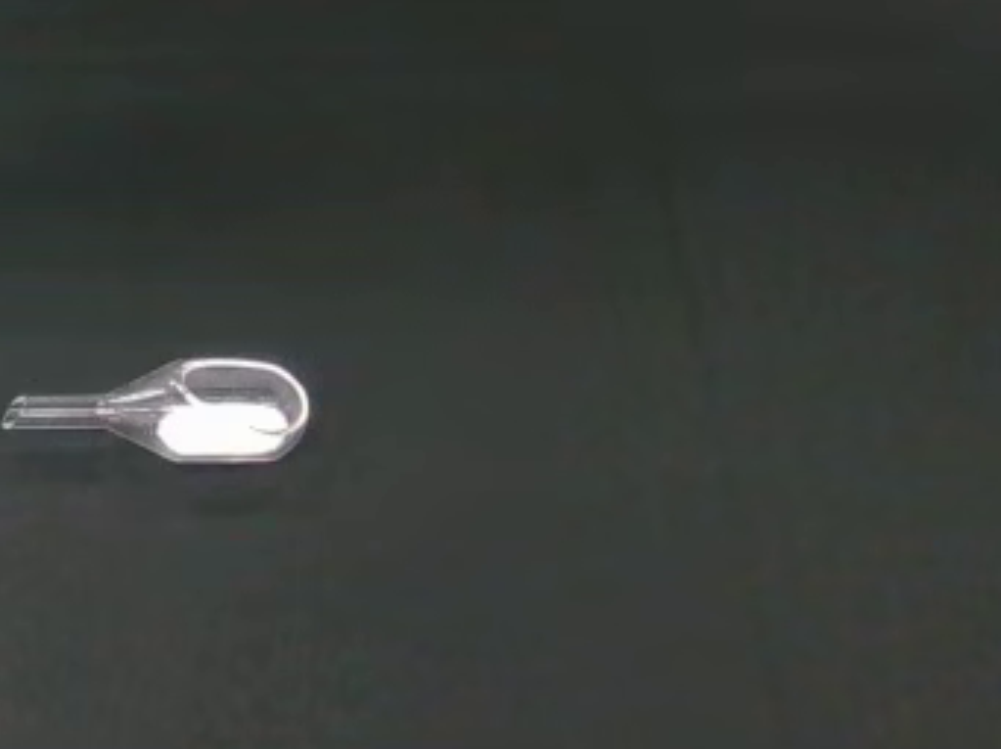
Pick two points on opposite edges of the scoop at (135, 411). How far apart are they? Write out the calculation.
Actual size ≈ 10.8 cm
Endpoints: (7, 411), (309, 411)
Size in the image = 309 - 7 = 302 px
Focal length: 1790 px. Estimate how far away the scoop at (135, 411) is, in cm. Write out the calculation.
Distance from the camera = focal length · actual size / size in the image = 1790 · 10.8 / 302 = 64.0 cm
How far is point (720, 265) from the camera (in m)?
0.709
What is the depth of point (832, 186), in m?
0.747
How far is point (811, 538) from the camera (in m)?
0.609
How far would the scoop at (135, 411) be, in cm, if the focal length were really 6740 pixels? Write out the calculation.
Distance from the camera = focal length · actual size / size in the image = 6740 · 10.8 / 302 = 241.0 cm
